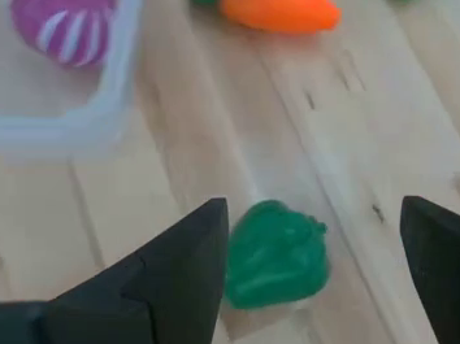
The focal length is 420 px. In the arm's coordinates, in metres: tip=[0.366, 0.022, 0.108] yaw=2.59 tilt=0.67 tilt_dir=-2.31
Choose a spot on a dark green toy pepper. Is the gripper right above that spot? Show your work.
Dark green toy pepper: at (278, 262)
Going straight down, the gripper lands at: (271, 237)
Offset right in the image ~ 0.003 m
Offset up in the image ~ -0.011 m
Image right, in the arm's axes = (cos(yaw), sin(yaw)) = (cos(2.59), sin(2.59)) = (-0.852, 0.524)
Image up, in the arm's axes = (-sin(yaw), cos(yaw)) = (-0.524, -0.852)
Move = offset right * image right + offset up * image up = 0.003 * (-0.852, 0.524) + (-0.011) * (-0.524, -0.852) = (0.003, 0.011) m
Goal = tip + move = (0.366, 0.022) + (0.003, 0.011) = (0.369, 0.033) m
Distance to move = sqrt(0.003**2 + 0.011**2) = 0.011 m
Lined up (within 0.02 m)? 0.011 < 0.02, so yes
